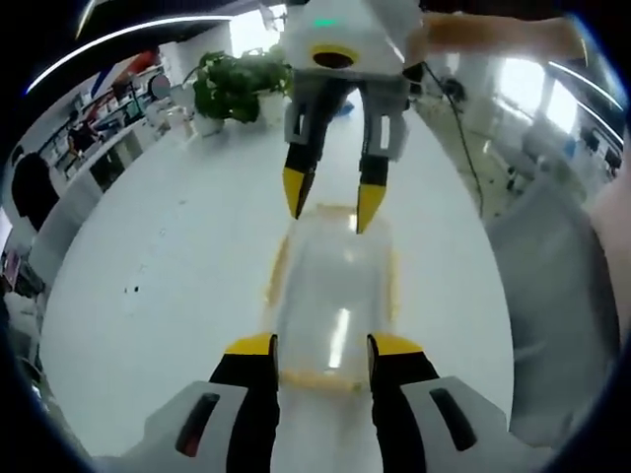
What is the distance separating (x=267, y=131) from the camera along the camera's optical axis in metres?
0.557

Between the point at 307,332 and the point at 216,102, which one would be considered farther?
the point at 216,102

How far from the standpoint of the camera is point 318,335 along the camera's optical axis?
0.214 metres

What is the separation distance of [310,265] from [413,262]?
141 mm

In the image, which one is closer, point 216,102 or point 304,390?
point 304,390

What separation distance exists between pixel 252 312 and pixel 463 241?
328 millimetres

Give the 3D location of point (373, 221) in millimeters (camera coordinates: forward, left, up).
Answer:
(315, -79, 25)

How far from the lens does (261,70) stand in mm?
411

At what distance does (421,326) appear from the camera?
21.2 cm

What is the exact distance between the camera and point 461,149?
2184 mm

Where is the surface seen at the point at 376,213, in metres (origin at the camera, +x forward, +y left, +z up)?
(0.326, -0.086, 0.039)

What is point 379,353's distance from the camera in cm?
8.5

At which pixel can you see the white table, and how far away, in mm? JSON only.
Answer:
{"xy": [168, 286], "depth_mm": 250}

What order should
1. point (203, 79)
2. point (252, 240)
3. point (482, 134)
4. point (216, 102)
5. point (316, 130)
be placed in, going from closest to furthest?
1. point (316, 130)
2. point (252, 240)
3. point (203, 79)
4. point (216, 102)
5. point (482, 134)

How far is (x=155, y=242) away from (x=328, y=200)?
13.31 inches

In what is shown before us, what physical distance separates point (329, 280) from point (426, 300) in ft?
0.415

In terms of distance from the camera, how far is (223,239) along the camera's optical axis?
0.992 ft

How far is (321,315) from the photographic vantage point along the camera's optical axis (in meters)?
0.229
